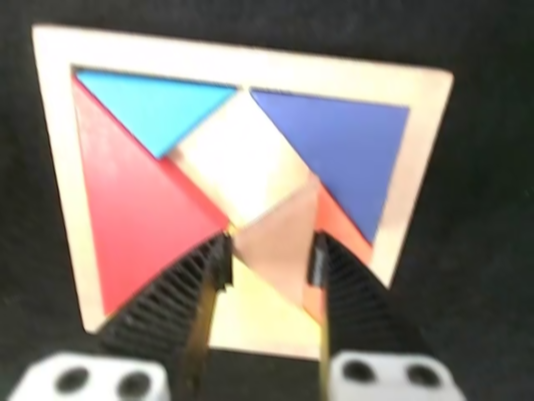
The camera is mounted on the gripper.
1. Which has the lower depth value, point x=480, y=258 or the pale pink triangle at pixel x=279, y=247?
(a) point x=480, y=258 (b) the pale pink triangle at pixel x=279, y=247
(b)
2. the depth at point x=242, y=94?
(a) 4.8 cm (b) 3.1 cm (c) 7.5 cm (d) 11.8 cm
(d)
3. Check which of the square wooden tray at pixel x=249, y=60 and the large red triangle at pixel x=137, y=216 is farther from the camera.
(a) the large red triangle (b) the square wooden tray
(a)
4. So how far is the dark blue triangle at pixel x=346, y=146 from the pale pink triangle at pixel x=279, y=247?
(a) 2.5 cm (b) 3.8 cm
(b)
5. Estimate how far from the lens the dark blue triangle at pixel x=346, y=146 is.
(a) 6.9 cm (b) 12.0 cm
(b)
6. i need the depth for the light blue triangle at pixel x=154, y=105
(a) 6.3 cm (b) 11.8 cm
(b)
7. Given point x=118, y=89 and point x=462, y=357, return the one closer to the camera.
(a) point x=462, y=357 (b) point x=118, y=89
(b)
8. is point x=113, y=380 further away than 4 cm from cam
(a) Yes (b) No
(a)
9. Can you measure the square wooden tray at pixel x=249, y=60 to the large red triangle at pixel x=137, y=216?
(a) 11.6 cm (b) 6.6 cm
(b)
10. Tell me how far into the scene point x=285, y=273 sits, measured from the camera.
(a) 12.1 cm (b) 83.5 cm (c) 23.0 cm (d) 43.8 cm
(a)
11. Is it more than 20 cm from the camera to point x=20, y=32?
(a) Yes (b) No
(b)
